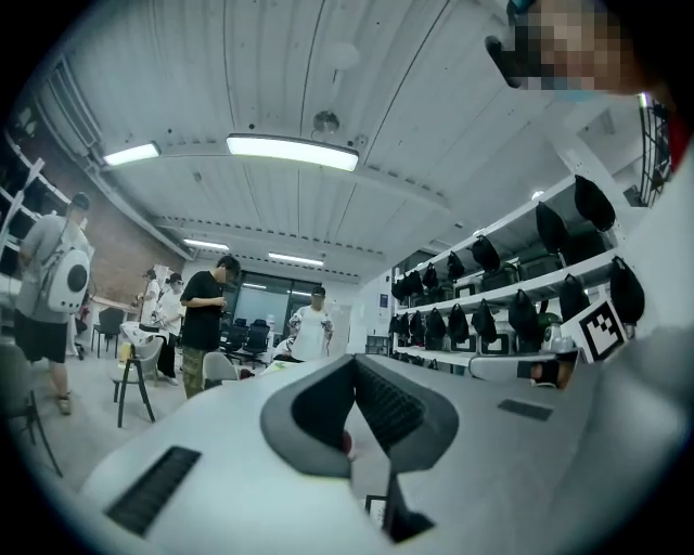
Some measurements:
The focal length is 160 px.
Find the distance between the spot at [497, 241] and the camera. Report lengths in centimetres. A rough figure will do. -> 97
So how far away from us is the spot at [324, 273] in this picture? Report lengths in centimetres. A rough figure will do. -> 459
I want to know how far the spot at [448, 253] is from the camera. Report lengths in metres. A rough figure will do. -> 1.24
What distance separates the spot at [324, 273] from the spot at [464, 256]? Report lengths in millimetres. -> 3776
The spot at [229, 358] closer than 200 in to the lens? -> yes
